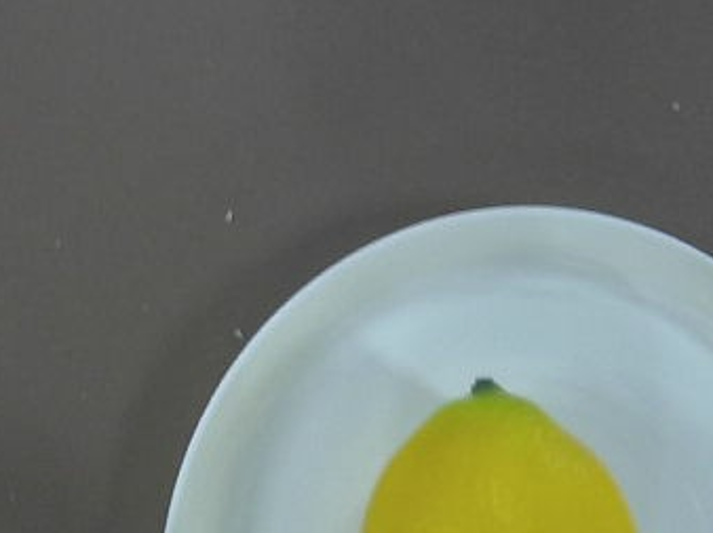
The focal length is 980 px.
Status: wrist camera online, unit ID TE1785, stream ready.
For this image, determine the depth of the spot at (x=484, y=209). (Unit: centimetres) A rough figure will do.
=> Estimated at 26 cm.
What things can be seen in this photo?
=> A yellow fruit, a plate, a dark surface
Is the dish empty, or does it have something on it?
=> It has something on it
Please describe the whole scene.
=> A yellow, lemon-like fruit with a greenish top and a dark stem end sits on a pale, round plate. The plate rests on a plain dark grey-brown surface with a few small light specks. Both the fruit and the plate are cut off by the edge of the photo.
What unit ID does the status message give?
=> TE1785
